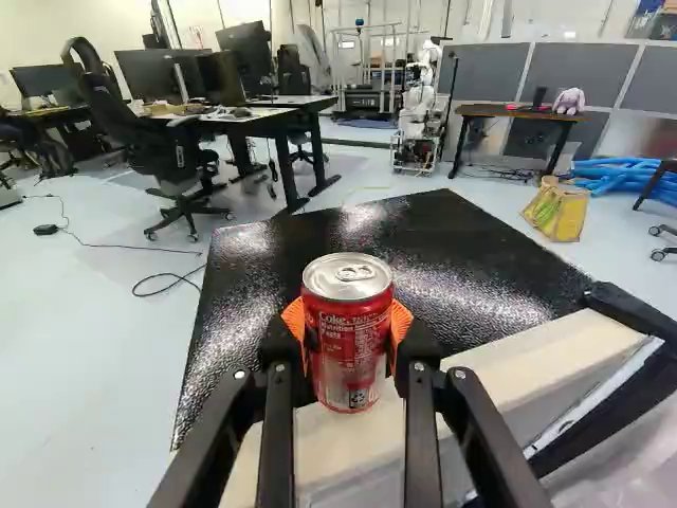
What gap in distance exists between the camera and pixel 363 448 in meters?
0.179

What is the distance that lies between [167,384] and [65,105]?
4.203m

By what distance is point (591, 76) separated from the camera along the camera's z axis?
2299 millimetres

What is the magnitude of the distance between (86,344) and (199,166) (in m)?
1.267

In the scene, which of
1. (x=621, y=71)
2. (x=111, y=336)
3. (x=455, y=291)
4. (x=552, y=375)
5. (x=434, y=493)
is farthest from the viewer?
(x=621, y=71)

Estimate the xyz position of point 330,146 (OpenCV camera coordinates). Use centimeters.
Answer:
(-28.5, -189.6, 401.9)

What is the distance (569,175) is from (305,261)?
133.13 inches

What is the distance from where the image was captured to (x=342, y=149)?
3.850 m

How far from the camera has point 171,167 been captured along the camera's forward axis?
152.7cm

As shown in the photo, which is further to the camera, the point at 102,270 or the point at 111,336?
the point at 102,270

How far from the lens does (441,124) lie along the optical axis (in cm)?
274.5

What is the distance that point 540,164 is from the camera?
9.205ft

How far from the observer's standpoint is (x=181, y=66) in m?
1.911

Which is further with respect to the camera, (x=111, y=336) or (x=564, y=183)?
(x=564, y=183)

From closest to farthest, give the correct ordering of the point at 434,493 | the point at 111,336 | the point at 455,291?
the point at 434,493 < the point at 455,291 < the point at 111,336

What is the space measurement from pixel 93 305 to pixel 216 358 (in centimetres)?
173.8

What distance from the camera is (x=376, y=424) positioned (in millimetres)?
190

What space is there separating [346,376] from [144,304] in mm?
1656

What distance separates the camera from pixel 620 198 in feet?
7.553

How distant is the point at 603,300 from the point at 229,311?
405 mm

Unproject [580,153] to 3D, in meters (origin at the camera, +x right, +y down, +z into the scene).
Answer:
(2.499, -1.204, 2.662)

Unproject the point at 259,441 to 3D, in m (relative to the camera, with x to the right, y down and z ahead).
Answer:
(-0.065, 0.129, 0.184)

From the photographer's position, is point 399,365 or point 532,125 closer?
point 399,365
